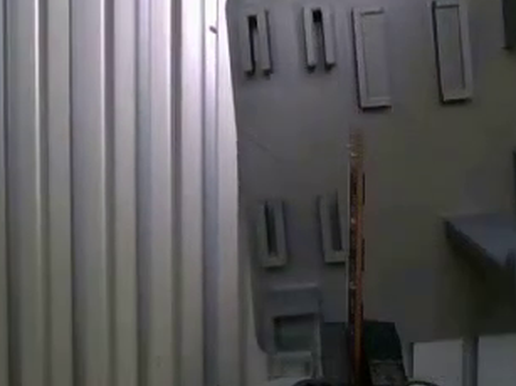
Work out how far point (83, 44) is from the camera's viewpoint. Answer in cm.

39.8

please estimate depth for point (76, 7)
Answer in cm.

39.7

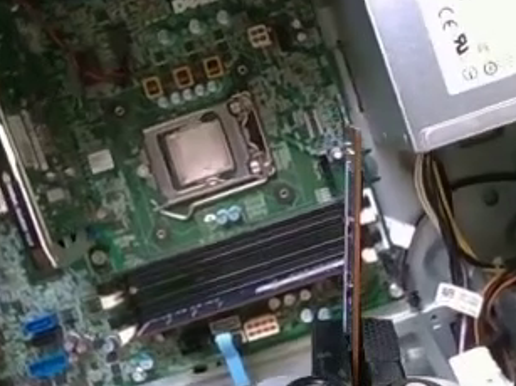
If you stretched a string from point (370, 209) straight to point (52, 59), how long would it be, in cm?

20.3

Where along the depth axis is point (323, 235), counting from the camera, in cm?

38.0

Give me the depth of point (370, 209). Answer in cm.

38.1

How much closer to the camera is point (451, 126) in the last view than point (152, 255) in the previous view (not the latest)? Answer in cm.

17.3

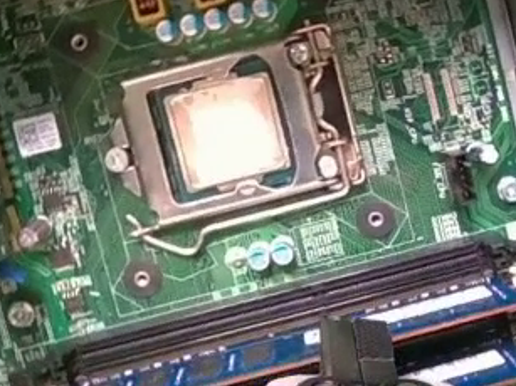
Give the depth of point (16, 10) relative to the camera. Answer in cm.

20.2

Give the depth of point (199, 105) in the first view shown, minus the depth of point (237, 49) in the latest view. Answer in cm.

19.5

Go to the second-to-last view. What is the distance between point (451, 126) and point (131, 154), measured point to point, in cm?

21.0

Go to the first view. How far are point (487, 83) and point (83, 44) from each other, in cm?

24.0

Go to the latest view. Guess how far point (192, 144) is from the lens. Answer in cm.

20.1

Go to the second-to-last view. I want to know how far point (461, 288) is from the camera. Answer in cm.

37.8

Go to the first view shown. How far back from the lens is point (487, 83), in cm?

37.5

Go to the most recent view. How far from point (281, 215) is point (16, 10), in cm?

10.2

